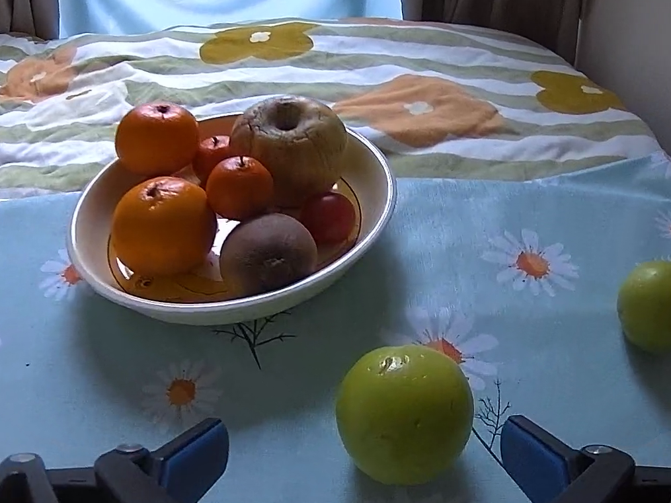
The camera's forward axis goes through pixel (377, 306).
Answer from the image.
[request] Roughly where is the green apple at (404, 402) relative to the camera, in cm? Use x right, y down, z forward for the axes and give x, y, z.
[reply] (1.4, 3.2, 17.7)
